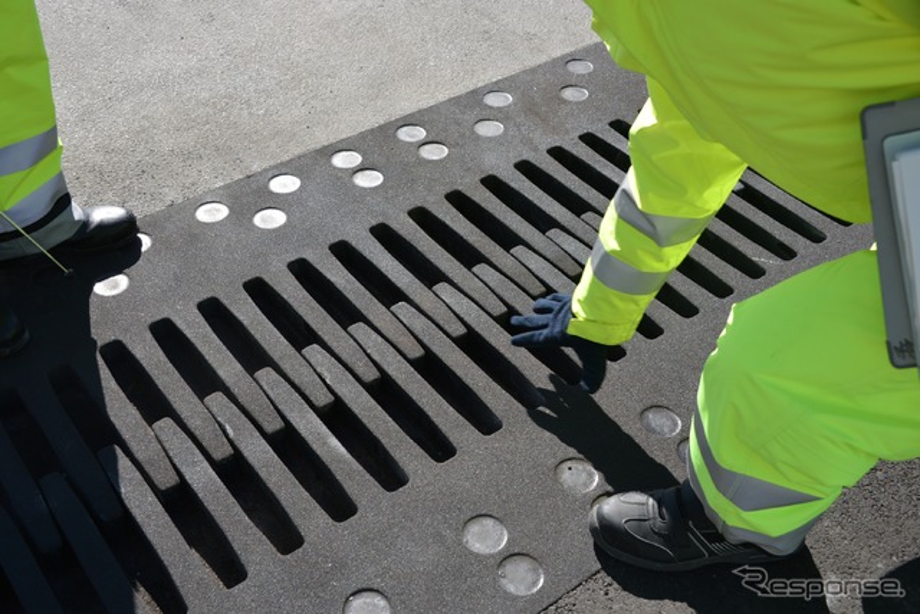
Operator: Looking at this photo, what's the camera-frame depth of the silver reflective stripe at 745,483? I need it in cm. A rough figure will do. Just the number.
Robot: 186
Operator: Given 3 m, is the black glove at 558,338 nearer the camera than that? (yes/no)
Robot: Yes.
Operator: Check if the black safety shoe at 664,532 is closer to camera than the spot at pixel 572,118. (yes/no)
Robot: Yes.
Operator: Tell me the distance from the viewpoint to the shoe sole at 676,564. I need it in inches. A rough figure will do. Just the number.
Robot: 80
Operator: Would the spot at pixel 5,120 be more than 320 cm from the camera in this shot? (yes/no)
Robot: No.
